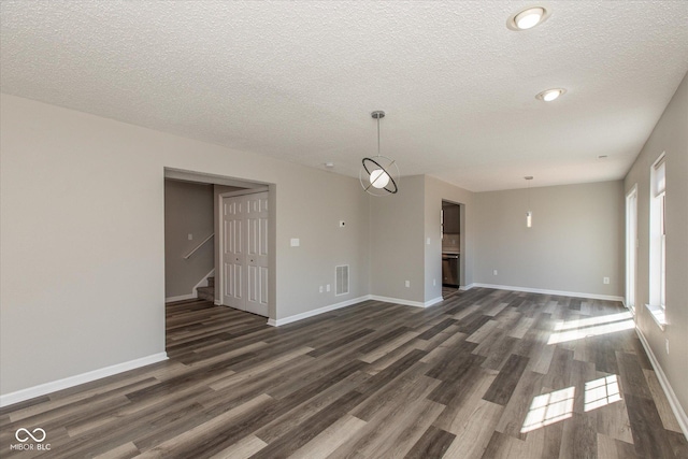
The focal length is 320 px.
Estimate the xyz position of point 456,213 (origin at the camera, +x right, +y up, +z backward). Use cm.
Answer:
(301, 43, -850)

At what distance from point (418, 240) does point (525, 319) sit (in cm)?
214

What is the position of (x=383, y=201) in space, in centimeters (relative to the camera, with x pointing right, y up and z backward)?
(80, 57, -647)

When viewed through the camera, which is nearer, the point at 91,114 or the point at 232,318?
the point at 91,114

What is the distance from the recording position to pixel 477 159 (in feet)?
15.4

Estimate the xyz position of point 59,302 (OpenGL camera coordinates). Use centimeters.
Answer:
(-255, -66, -285)

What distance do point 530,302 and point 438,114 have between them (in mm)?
5067

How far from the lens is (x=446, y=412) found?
250cm

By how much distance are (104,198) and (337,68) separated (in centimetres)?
261

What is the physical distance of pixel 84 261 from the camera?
2.98 meters

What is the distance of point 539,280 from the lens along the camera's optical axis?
24.1 ft

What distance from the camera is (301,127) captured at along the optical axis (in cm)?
336

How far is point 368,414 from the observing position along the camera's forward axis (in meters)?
2.47

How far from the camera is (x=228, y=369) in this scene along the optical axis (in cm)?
328

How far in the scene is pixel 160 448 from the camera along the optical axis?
2076 mm

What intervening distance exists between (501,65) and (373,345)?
10.5 feet

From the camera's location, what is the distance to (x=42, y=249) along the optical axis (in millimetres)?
2758

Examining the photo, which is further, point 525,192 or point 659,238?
point 525,192

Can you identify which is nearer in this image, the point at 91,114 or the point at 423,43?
the point at 423,43

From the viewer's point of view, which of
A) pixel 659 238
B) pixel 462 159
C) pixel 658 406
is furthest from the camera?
pixel 462 159

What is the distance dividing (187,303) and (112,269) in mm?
3441

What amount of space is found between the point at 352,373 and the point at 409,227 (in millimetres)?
3457

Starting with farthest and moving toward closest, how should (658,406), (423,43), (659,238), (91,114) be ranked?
1. (659,238)
2. (91,114)
3. (658,406)
4. (423,43)
